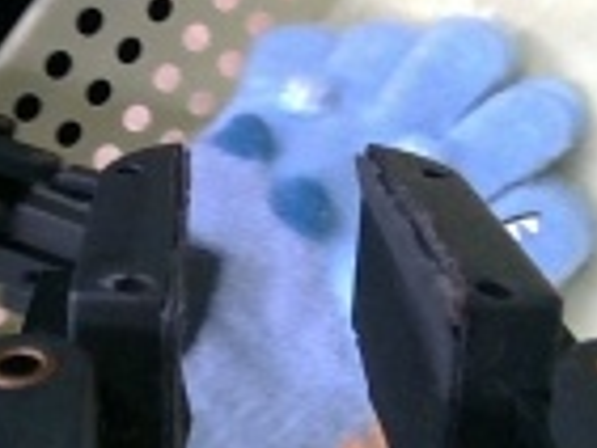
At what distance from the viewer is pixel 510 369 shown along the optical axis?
7.2 cm

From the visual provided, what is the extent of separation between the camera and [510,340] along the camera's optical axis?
0.072m

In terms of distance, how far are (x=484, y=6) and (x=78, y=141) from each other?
12.3cm

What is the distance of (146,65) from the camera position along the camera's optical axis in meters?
0.270

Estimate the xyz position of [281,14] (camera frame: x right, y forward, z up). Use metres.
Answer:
(-0.006, 0.287, 0.066)

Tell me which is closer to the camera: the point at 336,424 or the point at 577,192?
the point at 336,424

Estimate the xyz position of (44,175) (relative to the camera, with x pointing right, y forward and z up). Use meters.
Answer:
(-0.055, 0.194, 0.011)

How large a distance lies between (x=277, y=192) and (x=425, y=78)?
2.22 inches

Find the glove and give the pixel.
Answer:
(387, 128)

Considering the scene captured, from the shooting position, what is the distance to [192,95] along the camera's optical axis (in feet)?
0.936

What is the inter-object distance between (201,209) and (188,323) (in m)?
0.026

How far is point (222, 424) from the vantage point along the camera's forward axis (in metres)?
0.179

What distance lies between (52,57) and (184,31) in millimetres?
40

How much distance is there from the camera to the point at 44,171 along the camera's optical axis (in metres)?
0.195

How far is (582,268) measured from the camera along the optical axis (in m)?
0.213

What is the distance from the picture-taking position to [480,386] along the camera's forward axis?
72mm
